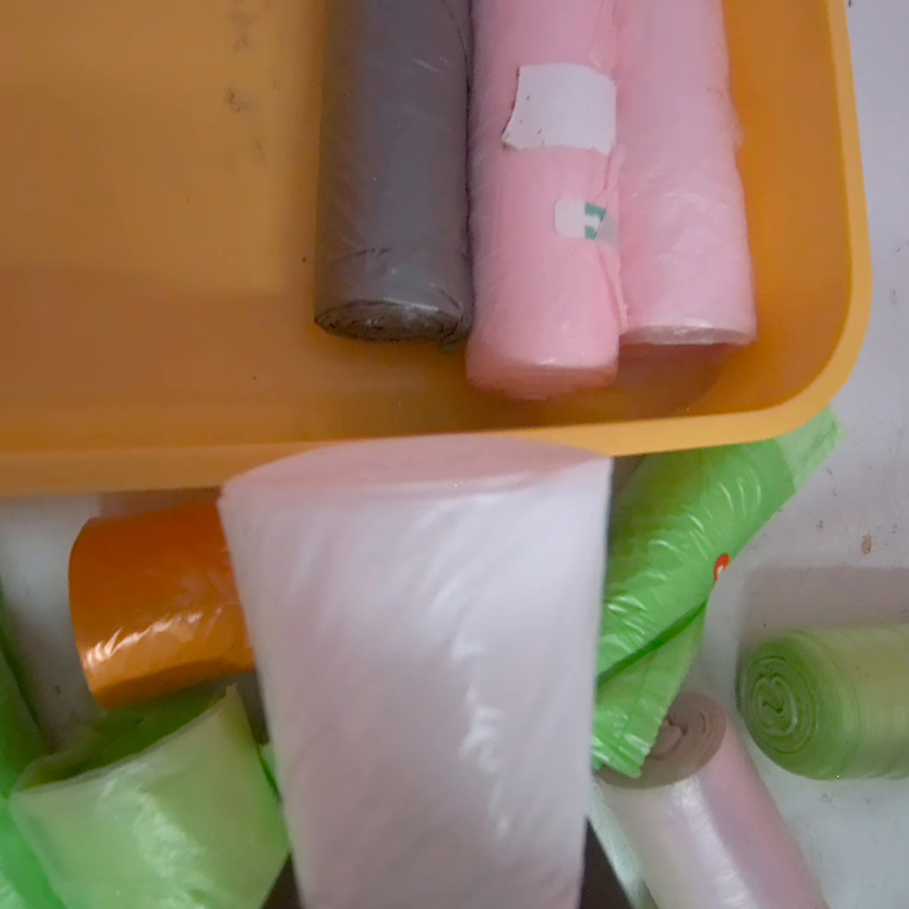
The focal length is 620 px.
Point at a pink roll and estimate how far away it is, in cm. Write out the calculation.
Pixel: (542, 348)
Edge pixels: (472, 155), (608, 158)
Size in pixels = √((608 - 472)² + (158 - 155)²) = 136 px
Physical size ≈ 4.1 cm
Depth = focal length · physical size / size in pixels = 620 · 4.1 / 136 = 18.7 cm
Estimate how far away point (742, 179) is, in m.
0.21
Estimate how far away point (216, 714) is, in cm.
15.0
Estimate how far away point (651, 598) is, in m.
0.19
